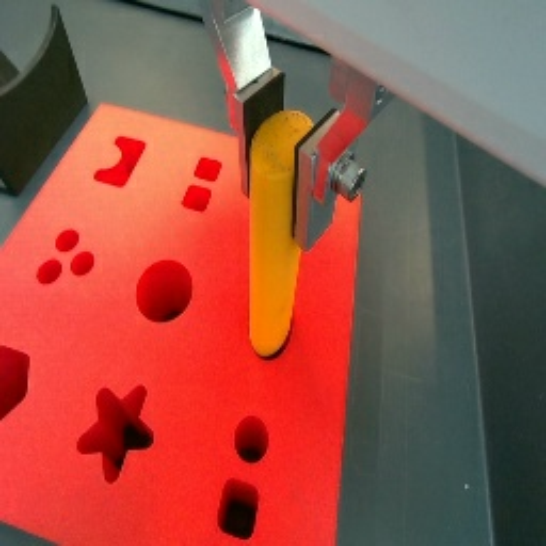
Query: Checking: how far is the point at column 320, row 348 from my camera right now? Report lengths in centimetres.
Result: 19.7 centimetres
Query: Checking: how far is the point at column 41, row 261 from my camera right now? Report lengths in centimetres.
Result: 21.2 centimetres
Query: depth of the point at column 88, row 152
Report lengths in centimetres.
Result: 25.8 centimetres
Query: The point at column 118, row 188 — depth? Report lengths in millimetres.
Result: 244 millimetres
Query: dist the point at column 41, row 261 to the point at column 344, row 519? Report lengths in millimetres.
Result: 226 millimetres
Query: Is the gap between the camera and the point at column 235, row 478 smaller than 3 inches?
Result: no
